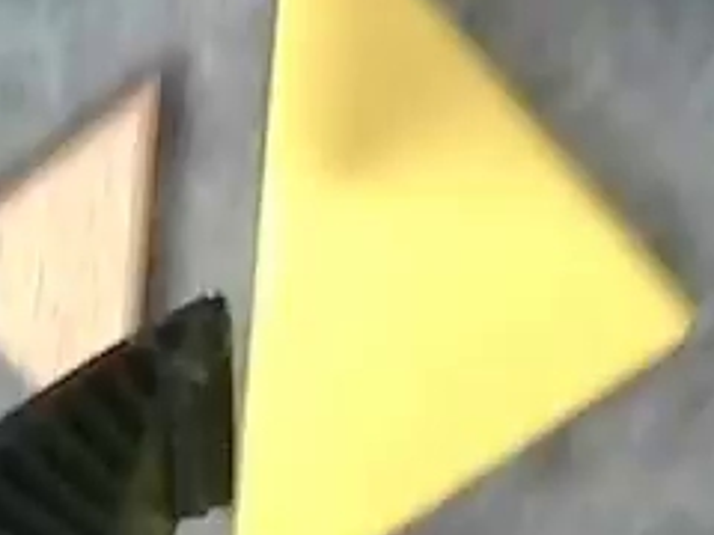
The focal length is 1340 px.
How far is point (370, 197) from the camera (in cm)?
14.5
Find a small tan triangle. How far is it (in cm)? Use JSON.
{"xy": [49, 266], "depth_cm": 15.2}
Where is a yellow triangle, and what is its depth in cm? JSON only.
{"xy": [456, 292], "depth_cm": 14.9}
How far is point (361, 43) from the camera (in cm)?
14.0
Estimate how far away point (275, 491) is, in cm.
15.8
